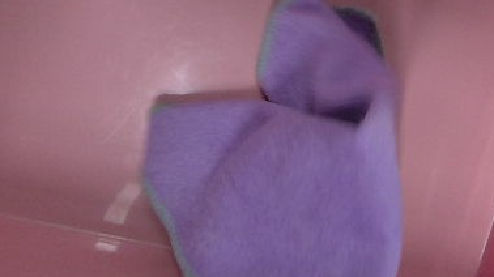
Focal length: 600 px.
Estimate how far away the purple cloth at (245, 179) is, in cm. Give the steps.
Actual span ≈ 13.6 cm
Edge pixels: (144, 183), (399, 175)
Span in pixels = √((399 − 144)² + (183 − 175)²) = 255 px
Depth = focal length × actual span / span in pixels = 600 × 13.6 / 255 = 32.0 cm
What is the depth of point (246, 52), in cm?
31.8
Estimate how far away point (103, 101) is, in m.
0.315
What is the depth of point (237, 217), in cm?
31.2
